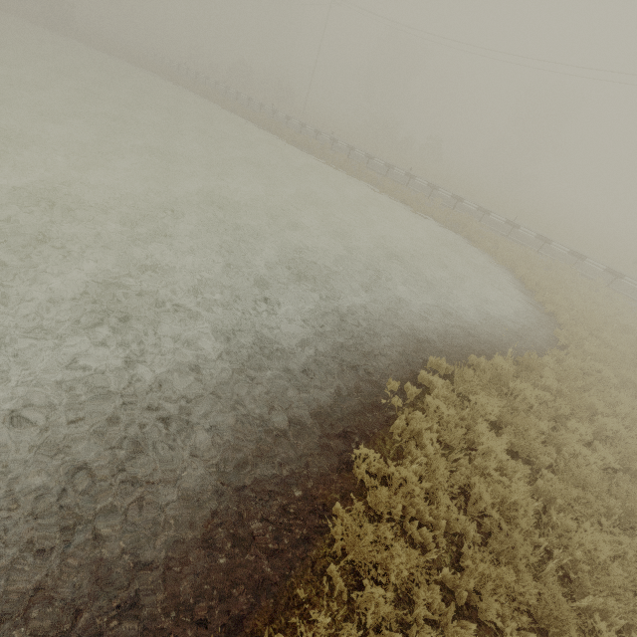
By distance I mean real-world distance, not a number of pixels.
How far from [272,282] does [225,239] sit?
2.64 m

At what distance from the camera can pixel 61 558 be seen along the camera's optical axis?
3314mm

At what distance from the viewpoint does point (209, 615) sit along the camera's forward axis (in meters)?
3.27

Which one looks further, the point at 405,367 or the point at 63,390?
the point at 405,367

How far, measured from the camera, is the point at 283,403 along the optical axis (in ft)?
18.5

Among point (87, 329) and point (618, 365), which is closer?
point (87, 329)

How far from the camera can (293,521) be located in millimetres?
4180

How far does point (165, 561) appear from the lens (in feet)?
11.5

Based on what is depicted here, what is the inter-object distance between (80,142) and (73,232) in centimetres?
844

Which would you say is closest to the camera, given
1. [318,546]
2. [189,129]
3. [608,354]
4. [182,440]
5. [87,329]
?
[318,546]

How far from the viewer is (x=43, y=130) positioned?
532 inches

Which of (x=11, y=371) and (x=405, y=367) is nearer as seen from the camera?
(x=11, y=371)

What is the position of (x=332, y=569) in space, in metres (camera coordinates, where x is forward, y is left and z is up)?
(3.67, -0.17, -2.89)

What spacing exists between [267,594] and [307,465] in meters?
1.61

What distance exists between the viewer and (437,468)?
5156 mm

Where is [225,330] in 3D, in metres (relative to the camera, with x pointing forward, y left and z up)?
(6.77, 1.98, -0.26)

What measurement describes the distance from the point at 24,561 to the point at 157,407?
2.09 metres

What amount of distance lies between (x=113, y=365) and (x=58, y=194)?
7.65 m

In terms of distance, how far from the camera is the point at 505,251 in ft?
55.5

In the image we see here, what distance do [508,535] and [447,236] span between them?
16.0 metres

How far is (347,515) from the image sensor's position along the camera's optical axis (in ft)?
13.6

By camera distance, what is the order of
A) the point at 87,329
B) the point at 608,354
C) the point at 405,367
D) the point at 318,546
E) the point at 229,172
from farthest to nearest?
the point at 229,172 → the point at 608,354 → the point at 405,367 → the point at 87,329 → the point at 318,546
